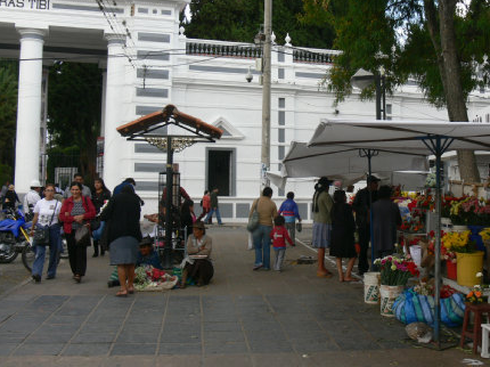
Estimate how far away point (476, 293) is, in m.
6.340
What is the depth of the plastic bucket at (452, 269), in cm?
745.3
